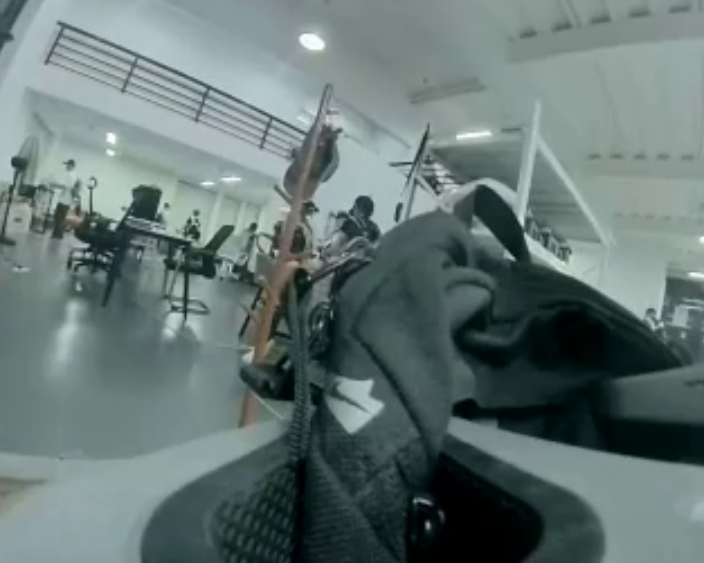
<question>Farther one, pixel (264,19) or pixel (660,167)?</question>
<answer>pixel (264,19)</answer>
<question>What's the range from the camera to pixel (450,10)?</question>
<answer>1.66 m</answer>
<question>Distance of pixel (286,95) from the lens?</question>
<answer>6.83 m</answer>
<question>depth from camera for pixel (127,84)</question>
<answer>4.86 m</answer>
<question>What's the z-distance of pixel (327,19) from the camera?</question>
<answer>5.15 m</answer>
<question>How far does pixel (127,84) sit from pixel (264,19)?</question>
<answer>2.85 m</answer>
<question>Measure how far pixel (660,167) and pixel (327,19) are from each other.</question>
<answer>5.79 m</answer>
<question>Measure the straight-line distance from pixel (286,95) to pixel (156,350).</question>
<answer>6.50 m</answer>
